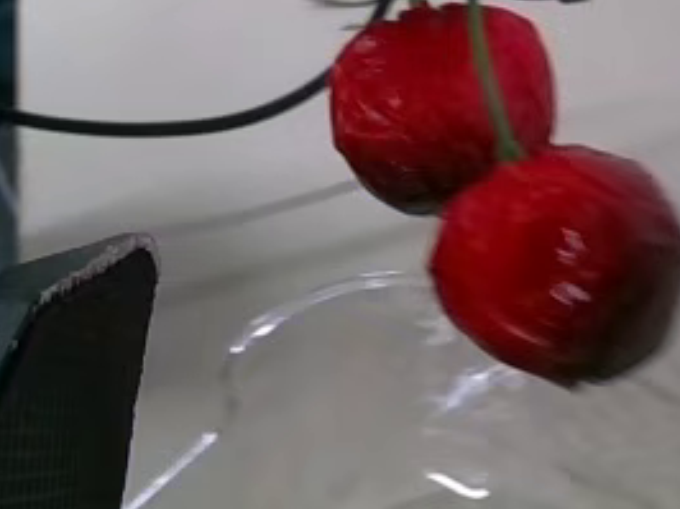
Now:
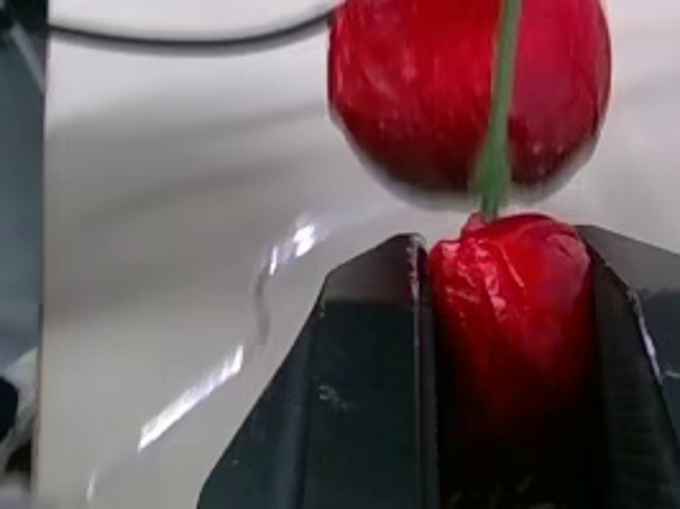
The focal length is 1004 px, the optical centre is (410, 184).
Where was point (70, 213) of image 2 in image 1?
hidden
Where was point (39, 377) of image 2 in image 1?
hidden
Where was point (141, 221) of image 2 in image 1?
hidden
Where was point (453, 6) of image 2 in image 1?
moved
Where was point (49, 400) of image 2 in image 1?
hidden
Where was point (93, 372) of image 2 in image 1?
hidden
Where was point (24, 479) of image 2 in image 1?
out of view
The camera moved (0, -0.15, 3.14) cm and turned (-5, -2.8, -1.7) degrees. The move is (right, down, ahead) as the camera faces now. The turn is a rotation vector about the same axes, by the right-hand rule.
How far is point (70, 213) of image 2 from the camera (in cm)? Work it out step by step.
In image 1: hidden, so can't triangulate
Depth by eye ~ 31.7 cm
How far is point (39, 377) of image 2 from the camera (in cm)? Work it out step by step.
In image 1: hidden, so can't triangulate
Depth by eye ~ 27.9 cm
